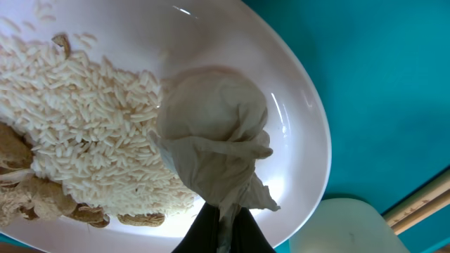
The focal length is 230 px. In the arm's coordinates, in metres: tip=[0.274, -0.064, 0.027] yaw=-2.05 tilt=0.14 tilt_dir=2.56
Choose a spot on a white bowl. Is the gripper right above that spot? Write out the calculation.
White bowl: at (163, 36)
Going straight down, the gripper lands at: (225, 160)
Error right in the picture ≈ -0.023 m
Error up in the picture ≈ 0.062 m
Picture right, in the arm's axes = (cos(yaw), sin(yaw)) = (cos(-2.05), sin(-2.05)) = (-0.461, -0.887)
Picture up, in the arm's axes = (-sin(yaw), cos(yaw)) = (0.887, -0.461)
Move = error right × picture right + error up × picture up = -0.023 × (-0.461, -0.887) + 0.062 × (0.887, -0.461) = (0.066, -0.008) m
Goal = tip + move = (0.274, -0.064) + (0.066, -0.008) = (0.340, -0.072) m
Length of the move = √(0.066² + (-0.008)²) = 0.066 m
Lined up (within 0.02 m)? 0.066 ≥ 0.02, so no
